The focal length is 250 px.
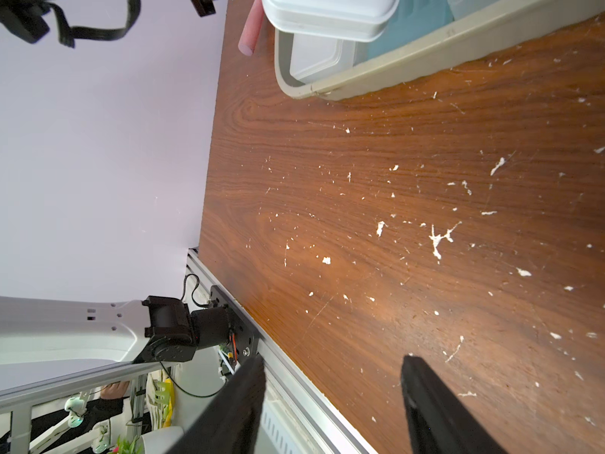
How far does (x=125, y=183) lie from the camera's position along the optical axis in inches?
23.92

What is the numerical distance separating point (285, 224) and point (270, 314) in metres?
0.130

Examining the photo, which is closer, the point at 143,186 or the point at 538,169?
the point at 538,169

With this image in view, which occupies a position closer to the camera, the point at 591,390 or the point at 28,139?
the point at 591,390

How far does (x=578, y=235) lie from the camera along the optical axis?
5.49 inches

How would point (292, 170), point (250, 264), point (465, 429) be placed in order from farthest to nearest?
point (250, 264) → point (292, 170) → point (465, 429)

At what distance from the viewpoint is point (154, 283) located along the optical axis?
684mm

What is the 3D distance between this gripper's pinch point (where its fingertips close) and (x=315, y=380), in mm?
246

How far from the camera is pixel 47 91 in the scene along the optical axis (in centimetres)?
51.3

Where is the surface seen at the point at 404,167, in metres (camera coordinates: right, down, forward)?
(0.095, -0.051, 0.229)

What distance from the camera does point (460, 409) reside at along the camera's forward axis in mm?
65

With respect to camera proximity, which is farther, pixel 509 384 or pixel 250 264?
pixel 250 264

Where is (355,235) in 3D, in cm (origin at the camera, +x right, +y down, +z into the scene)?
(5.8, 0.9, 27.0)

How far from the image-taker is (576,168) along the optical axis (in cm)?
14.1

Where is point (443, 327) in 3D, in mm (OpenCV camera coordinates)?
(113, 74, 196)

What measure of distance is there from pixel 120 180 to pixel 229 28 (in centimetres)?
40.1

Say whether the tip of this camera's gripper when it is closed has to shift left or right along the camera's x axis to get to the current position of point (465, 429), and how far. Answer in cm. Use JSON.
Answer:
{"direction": "right", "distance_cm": 3.2}

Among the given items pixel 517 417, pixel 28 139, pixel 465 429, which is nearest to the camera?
pixel 465 429

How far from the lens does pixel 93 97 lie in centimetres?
54.9

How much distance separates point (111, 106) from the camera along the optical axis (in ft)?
1.862

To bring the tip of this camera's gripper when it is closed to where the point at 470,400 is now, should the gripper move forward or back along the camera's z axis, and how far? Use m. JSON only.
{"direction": "forward", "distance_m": 0.084}

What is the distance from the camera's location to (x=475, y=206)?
18.2 cm

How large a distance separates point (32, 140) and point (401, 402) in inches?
28.65

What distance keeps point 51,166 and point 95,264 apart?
0.205m

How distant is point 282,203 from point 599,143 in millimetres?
316

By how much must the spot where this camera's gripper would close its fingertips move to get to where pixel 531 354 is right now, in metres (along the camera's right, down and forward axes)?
(0.140, 0.025, 0.058)

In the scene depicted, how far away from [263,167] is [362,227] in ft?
0.751
